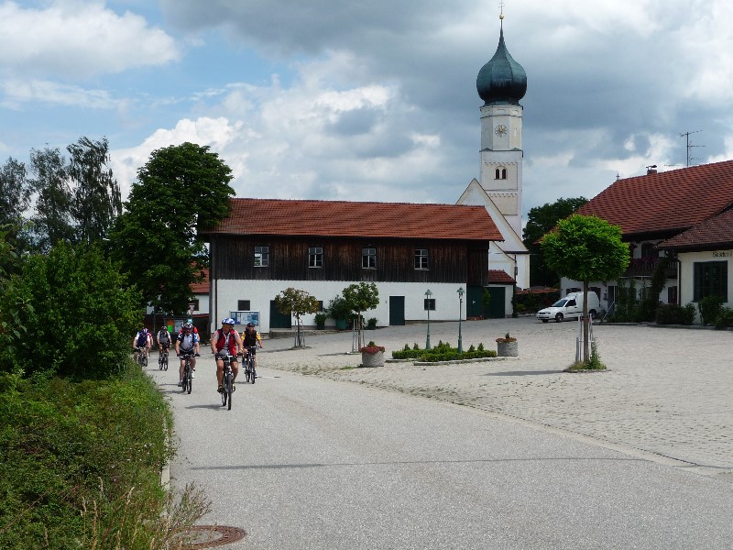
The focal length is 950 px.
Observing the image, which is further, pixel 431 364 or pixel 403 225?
pixel 403 225

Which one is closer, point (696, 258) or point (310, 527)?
point (310, 527)

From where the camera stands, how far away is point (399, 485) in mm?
9461

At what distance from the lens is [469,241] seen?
6041 centimetres

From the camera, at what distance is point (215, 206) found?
5669cm

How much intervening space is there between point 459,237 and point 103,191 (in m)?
26.9

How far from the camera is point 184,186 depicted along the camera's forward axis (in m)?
55.9

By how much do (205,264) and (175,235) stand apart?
106 inches

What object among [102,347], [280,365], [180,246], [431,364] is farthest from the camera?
[180,246]

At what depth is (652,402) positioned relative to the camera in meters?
17.8

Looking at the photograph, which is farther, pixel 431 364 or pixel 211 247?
pixel 211 247

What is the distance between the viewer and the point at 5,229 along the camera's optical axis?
9164 millimetres

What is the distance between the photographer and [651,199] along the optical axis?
5728 cm

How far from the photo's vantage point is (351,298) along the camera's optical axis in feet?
146

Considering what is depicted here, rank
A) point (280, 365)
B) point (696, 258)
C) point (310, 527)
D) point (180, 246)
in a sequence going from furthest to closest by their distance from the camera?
point (180, 246) → point (696, 258) → point (280, 365) → point (310, 527)

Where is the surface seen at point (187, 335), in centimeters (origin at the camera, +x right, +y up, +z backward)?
(-428, -146, -2272)

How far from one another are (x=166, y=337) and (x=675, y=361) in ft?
53.6

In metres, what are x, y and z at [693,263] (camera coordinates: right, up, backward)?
(15.58, 0.55, -45.34)

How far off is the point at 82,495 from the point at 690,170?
183 feet

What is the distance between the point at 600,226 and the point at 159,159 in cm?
3434

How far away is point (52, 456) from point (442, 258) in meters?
53.3

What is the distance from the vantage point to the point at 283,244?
191 ft

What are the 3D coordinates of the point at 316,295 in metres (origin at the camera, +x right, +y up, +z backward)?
(-3.05, -1.26, -58.09)
